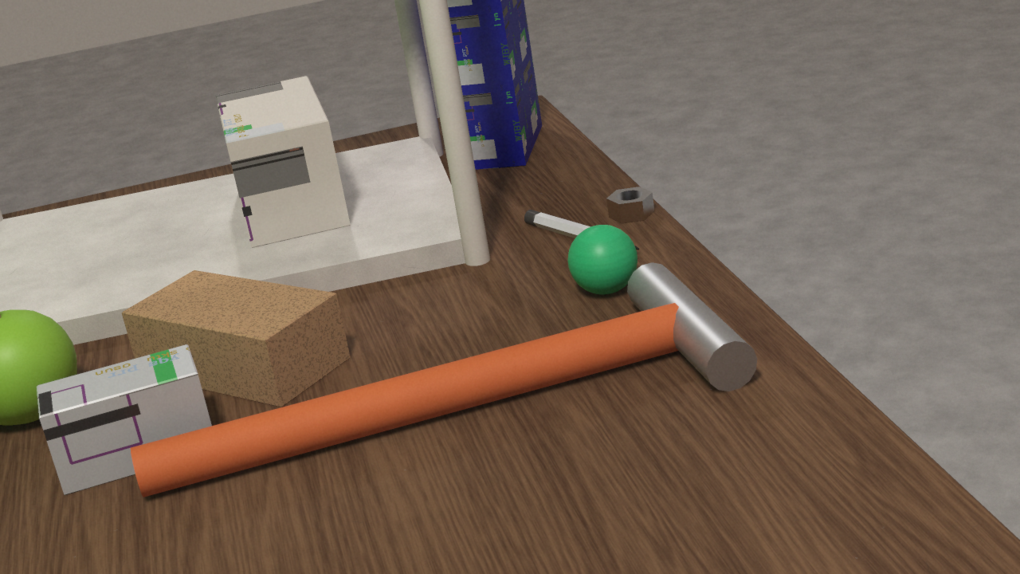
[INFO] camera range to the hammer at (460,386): 723 millimetres
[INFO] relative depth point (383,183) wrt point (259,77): -3562 millimetres
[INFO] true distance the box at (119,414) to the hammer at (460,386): 168 millimetres
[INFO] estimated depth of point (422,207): 962 millimetres
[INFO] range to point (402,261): 902 millimetres
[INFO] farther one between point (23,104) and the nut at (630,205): point (23,104)
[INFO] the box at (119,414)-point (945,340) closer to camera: the box at (119,414)
